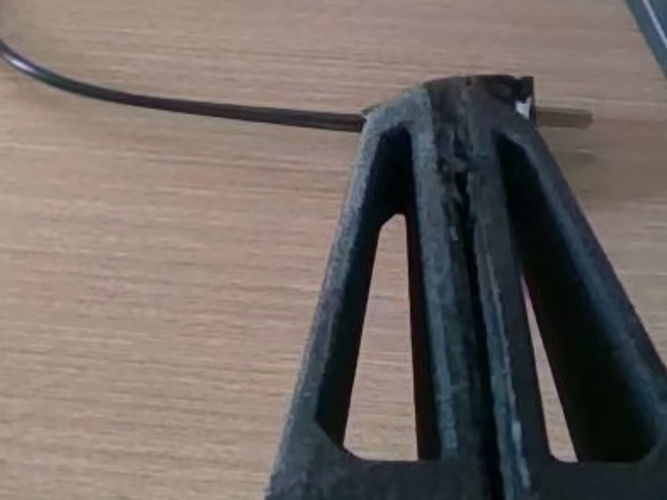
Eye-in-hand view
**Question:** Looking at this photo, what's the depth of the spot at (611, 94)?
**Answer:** That's 0.302 metres.

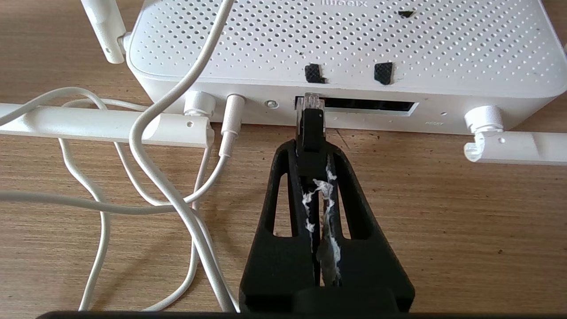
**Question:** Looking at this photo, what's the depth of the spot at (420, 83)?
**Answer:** That's 0.121 metres.

